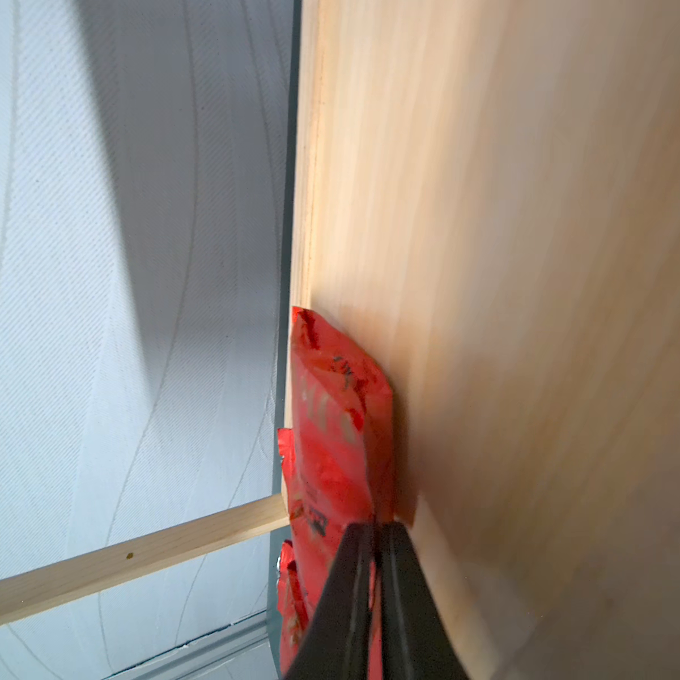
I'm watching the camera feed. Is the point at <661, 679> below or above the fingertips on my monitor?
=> Below
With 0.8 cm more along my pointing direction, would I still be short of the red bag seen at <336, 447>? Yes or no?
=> Yes
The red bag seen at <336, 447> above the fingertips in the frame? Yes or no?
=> Yes
